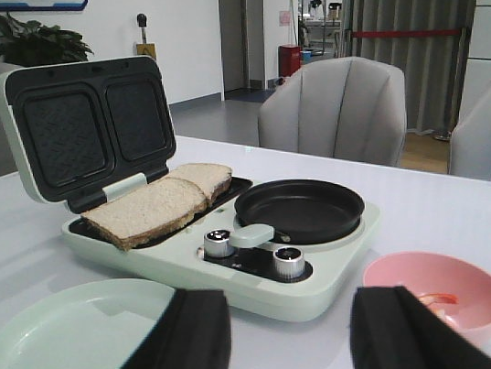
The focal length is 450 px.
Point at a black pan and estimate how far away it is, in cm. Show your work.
Pixel: (306, 211)
Endpoints: (236, 211), (361, 211)
Span in the image = 361 - 236 = 125 px
Real span ≈ 15.5 cm
Distance = focal length · real span / span in the image = 450 · 15.5 / 125 = 55.8 cm
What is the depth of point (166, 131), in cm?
74.2
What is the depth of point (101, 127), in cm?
62.5
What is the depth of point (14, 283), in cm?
55.3
